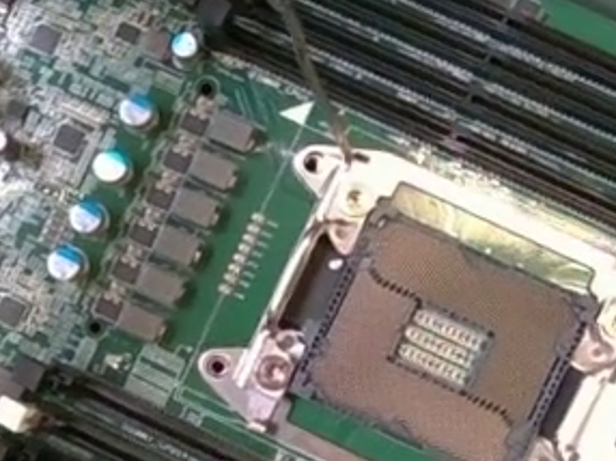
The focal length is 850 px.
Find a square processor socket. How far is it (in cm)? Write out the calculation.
Location: (442, 345)
Endpoints: (335, 296), (553, 394)
Apparent span = sqrt((553 - 335)^2 + (394 - 296)^2) = 239 px
True span: about 5.8 cm
Distance from the camera = focal length * true span / apparent span = 850 * 5.8 / 239 = 20.6 cm
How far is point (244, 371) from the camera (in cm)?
20.9
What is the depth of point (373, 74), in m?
0.211
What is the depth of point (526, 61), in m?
0.205
